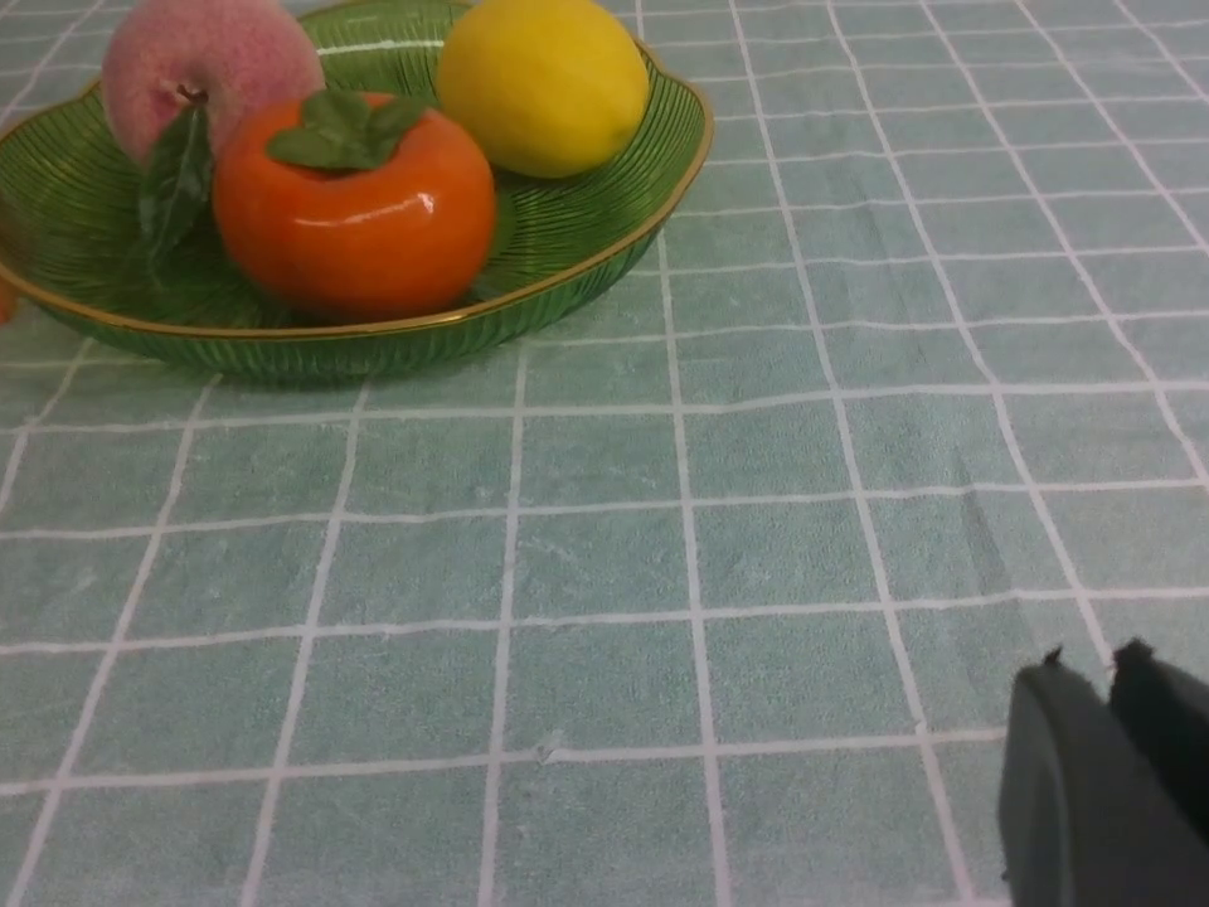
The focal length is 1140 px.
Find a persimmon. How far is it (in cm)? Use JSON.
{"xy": [353, 187], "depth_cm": 34.4}
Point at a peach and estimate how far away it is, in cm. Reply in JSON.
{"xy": [218, 54], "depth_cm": 39.7}
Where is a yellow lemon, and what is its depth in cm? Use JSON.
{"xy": [543, 71], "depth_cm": 40.2}
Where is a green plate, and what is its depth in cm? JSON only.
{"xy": [45, 149], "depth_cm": 42.5}
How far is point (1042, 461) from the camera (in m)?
0.320
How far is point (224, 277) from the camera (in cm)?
40.2
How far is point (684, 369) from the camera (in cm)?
35.5
